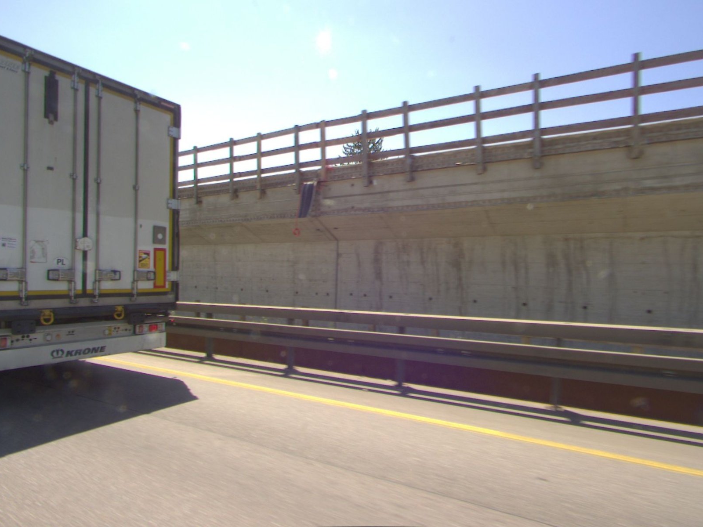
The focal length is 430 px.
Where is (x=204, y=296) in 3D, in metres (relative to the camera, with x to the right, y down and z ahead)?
(-5.10, 1.10, 15.14)

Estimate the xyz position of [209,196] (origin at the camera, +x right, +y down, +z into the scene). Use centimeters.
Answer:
(-435, -195, 1344)

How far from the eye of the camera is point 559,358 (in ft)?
29.5

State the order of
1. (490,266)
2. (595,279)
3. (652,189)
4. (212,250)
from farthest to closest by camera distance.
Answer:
1. (212,250)
2. (490,266)
3. (595,279)
4. (652,189)

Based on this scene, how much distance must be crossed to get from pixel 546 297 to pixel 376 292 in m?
4.23

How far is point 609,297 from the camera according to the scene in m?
8.50

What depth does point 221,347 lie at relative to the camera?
8930 millimetres

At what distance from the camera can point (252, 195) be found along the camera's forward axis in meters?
12.4

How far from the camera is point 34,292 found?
15.6 feet

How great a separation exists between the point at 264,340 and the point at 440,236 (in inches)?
209

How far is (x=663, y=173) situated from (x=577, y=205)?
4.58 ft

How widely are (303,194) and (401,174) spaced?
8.42ft

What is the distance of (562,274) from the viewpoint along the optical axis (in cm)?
897

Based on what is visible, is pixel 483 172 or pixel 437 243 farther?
pixel 437 243

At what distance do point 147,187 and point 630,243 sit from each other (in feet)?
28.1

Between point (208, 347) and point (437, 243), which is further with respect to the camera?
point (437, 243)

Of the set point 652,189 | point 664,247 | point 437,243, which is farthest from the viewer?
point 437,243

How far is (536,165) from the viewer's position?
8065 mm

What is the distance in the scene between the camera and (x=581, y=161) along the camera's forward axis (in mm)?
7831

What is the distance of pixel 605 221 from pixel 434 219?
135 inches

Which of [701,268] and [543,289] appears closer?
[701,268]

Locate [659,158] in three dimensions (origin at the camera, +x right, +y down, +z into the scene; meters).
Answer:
(5.25, -1.71, 7.18)

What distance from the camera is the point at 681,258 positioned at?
785 cm
